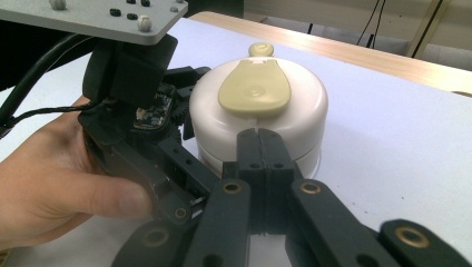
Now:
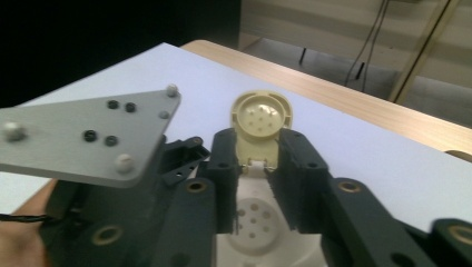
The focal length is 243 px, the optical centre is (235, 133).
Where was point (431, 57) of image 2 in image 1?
[443, 22]
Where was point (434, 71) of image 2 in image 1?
[447, 37]
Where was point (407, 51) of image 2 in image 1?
[418, 18]
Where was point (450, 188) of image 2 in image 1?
[448, 118]
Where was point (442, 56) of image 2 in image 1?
[455, 20]
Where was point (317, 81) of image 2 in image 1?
[321, 40]
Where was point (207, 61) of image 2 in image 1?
[212, 27]
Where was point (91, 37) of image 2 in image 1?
hidden
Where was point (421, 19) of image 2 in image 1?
out of view
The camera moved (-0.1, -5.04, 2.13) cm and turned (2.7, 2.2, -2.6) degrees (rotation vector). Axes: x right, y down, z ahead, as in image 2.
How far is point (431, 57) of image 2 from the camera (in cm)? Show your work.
Same point in image 1: (443, 22)
Lens distortion: small
With the camera's turn undone = (443, 22) rotated by (-2.7, -2.2, 2.6) degrees = (428, 48)
Shift in y = 48 − 57 = -9 px, too small to triangulate
Depth ≈ 113.2 cm
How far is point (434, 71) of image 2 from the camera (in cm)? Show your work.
Same point in image 1: (447, 37)
Lens distortion: small
With the camera's turn undone = (447, 37) rotated by (-2.7, -2.2, 2.6) degrees = (432, 62)
Shift in y = 62 − 71 = -9 px, too small to triangulate
Depth ≈ 116.1 cm
